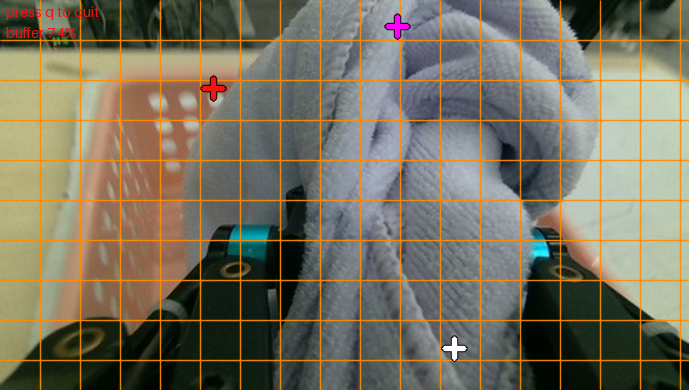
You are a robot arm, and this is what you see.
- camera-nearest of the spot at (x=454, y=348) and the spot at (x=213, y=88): the spot at (x=454, y=348)
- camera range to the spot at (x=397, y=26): 77 millimetres
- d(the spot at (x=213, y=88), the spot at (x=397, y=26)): 148 millimetres
